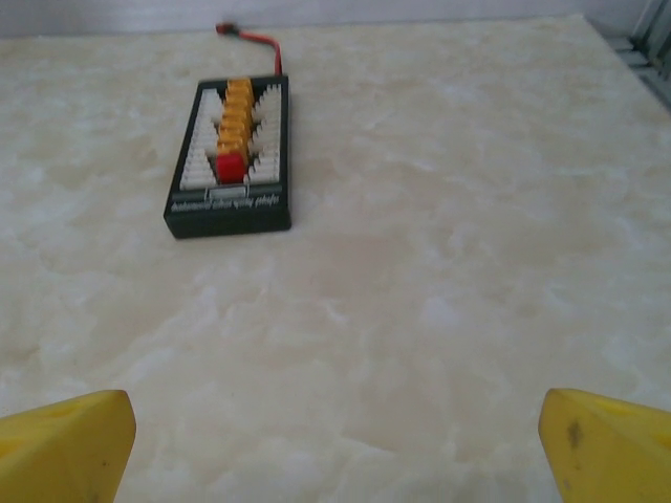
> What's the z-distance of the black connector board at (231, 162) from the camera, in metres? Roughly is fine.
Approx. 0.24 m.
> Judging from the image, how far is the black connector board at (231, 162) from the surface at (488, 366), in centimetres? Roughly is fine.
Approx. 17 cm.
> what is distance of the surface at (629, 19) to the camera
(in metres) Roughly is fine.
Approx. 0.40 m.
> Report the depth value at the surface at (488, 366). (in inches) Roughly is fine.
Approx. 7 in.
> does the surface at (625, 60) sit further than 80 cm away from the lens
No.
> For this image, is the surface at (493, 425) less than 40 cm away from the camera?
Yes.
